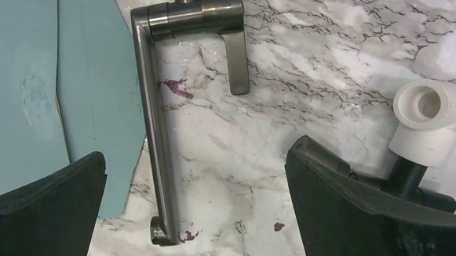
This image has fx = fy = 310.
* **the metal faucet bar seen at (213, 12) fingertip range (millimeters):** 118
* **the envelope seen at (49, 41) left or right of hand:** left
